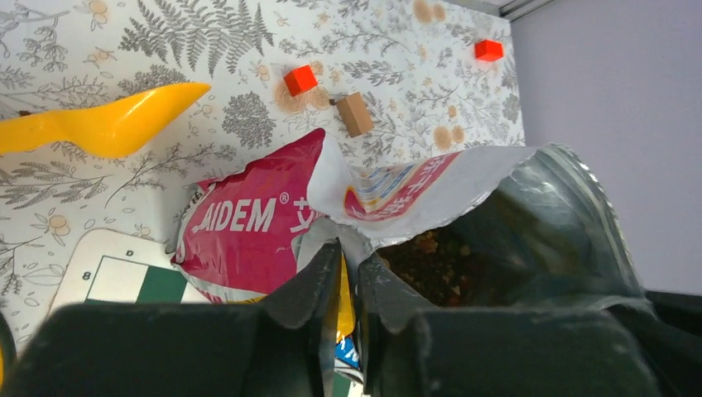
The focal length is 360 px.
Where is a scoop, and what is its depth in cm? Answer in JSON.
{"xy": [110, 128], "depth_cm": 27.5}
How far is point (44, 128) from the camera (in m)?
0.265
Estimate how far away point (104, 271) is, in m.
0.308
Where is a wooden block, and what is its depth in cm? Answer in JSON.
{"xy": [352, 107], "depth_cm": 44.2}
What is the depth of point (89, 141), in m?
0.274
